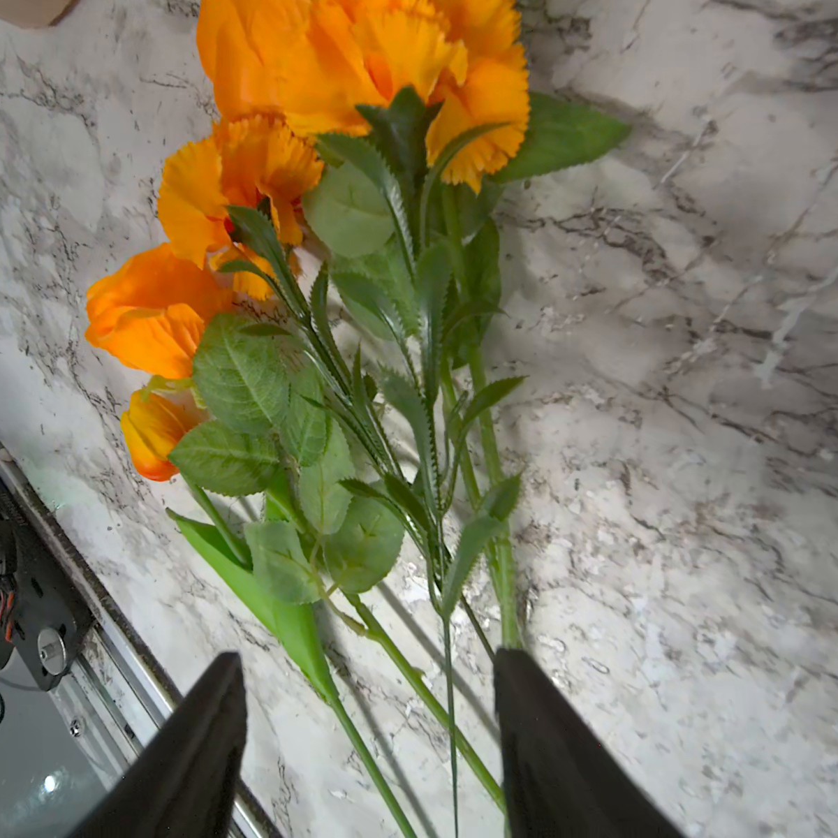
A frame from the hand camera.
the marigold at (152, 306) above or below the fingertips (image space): above
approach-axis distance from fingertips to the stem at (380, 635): 7.7 centimetres
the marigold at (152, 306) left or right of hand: left
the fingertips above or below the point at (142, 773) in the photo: above
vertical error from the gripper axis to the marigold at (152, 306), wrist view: up: 3.6 centimetres
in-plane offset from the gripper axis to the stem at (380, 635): right: 0.8 centimetres and down: 7.9 centimetres
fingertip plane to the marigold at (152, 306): 14.0 centimetres
